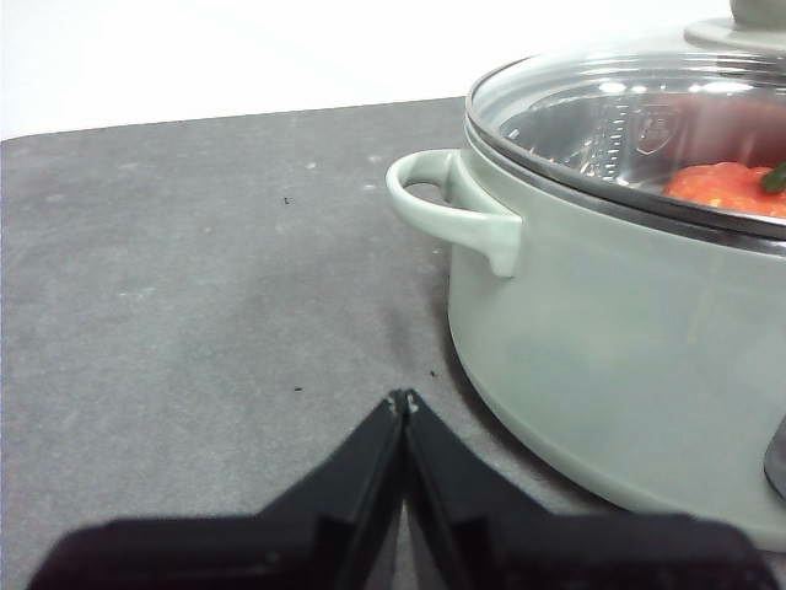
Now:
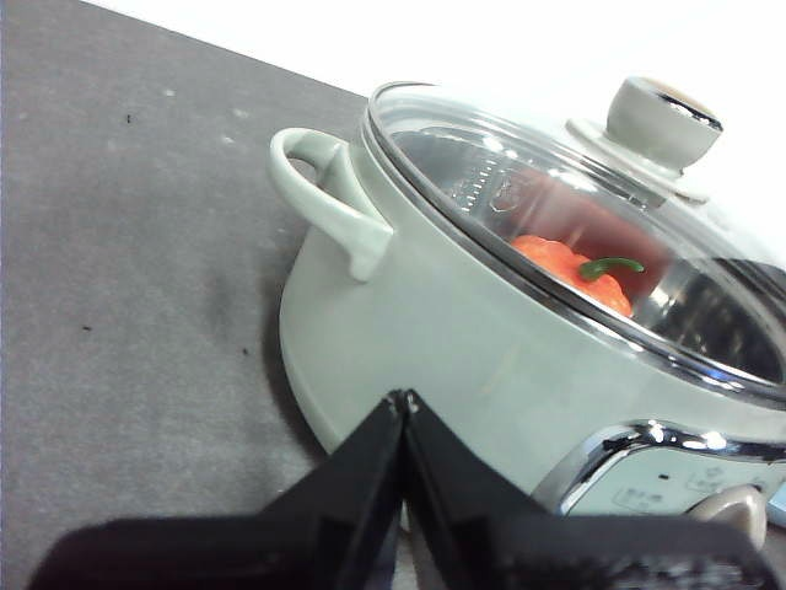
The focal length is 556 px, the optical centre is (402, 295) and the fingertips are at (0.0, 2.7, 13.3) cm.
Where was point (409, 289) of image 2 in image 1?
[558, 271]
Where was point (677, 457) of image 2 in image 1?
out of view
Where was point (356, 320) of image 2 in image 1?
[516, 316]
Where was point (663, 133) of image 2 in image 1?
out of view
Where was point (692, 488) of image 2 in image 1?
out of view
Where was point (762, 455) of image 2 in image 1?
out of view
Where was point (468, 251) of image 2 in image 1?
[610, 214]
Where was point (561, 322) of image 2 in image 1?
[751, 256]
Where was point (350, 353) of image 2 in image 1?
[521, 350]
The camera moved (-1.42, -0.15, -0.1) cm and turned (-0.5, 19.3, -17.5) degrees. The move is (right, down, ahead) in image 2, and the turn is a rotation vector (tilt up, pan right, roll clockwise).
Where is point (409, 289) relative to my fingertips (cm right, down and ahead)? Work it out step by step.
In image 1: (558, 271)
Lens distortion: small
With the camera's turn undone = (558, 271) rotated by (0.5, -19.3, 17.5) degrees = (370, 285)
Parallax in x = 370 - 409 = -39 px
Pixels from centre = 370 - 402 = -32 px
Depth = (focal length × move right - pixels from centre × move ahead) / parallax = (556 × (-1.42) - (-32) × (-0.1)) / (-39) = (-789.52 - 3.2) / (-39) = -792.72 / (-39) = 20.3 cm
Right of the camera = (x - centre x) × depth / focal length = (409 - 402) × 20.3 / 556 = 0.3 cm
Down from the camera = (y - centre y) × depth / focal length = (289 - 295) × 20.3 / 556 = -0.2 cm
From the fingertips = (right, down, depth) - fingertips = (0.3, -0.2, 20.3) - (0.0, 2.7, 13.3) = (0.3, -2.9, 7.0) cm
Between the fingers? no
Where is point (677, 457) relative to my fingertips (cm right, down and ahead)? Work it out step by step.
In image 1: out of view, so can't triangulate
Depth ≈ 17.9 cm
Right of the camera = (x - centre x) × depth / focal length = (677 - 402) × 17.9 / 556 = 8.9 cm
Down from the camera = (y - centre y) × depth / focal length = (457 - 295) × 17.9 / 556 = 5.2 cm
From the fingertips = (right, down, depth) - fingertips = (8.9, 5.2, 17.9) - (0.0, 2.7, 13.3) = (8.9, 2.5, 4.6) cm
Between the fingers? no
